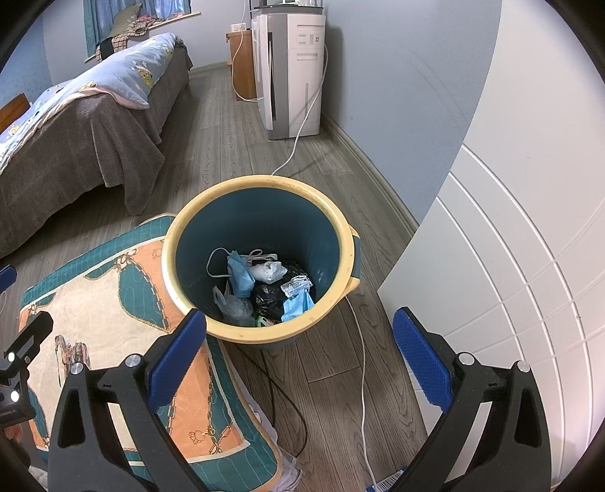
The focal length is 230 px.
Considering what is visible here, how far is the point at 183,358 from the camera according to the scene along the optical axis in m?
0.079

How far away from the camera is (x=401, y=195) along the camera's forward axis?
2.005 ft

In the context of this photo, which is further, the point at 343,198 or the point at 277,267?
the point at 343,198

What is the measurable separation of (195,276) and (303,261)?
21.5 cm

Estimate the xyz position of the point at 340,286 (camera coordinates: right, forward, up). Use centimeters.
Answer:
(4.7, 26.2, -4.5)

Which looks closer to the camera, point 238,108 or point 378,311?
point 378,311

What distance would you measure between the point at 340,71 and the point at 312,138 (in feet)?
1.101

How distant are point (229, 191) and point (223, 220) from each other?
0.171 feet

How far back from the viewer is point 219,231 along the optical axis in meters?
0.386

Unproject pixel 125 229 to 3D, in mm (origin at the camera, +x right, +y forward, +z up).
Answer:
(-614, 651, 62)

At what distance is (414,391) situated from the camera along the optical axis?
0.392 metres

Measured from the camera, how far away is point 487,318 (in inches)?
8.17

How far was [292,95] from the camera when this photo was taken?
78.2cm

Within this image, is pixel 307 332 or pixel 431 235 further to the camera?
pixel 307 332

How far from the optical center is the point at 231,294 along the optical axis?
421mm

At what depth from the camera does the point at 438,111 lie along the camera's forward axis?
373mm

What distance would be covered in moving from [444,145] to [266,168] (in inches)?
24.07

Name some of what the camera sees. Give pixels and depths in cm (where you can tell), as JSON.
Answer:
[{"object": "white cable", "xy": [363, 380]}, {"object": "bed", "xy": [87, 125]}, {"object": "trash", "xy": [263, 288], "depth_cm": 42.4}, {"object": "bin", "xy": [242, 333], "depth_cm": 22.5}, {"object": "white appliance", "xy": [299, 72], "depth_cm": 70.3}]
